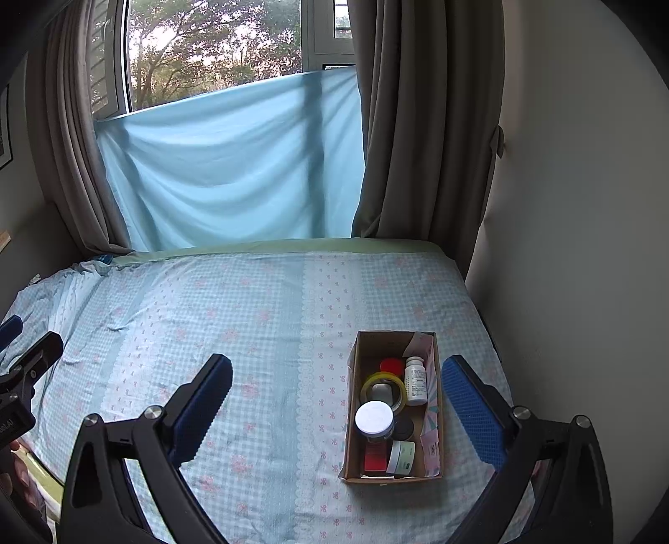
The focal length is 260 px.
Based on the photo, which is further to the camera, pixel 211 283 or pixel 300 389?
pixel 211 283

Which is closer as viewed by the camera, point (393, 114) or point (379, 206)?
point (393, 114)

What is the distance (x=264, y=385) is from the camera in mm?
553

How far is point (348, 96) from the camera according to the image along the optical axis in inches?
30.01

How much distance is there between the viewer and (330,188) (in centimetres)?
103.5

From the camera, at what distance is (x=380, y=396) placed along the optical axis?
51.5 cm

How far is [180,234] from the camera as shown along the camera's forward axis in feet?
3.739

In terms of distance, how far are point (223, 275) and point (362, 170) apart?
2.244 ft

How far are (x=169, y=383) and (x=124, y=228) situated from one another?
40.92 inches

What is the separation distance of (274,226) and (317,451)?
0.959 m

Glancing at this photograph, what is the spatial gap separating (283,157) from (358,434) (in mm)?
972

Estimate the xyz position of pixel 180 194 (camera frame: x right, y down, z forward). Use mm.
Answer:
(-720, -430, 994)

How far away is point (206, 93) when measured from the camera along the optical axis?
2.350 ft

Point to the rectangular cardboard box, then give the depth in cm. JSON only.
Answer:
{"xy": [353, 402], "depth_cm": 43.6}

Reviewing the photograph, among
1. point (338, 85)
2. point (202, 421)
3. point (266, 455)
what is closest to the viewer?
point (202, 421)

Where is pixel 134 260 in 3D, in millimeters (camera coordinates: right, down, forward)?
(-903, -116, 901)

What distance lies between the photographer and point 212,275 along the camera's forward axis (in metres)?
0.816

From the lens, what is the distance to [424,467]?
1.288ft
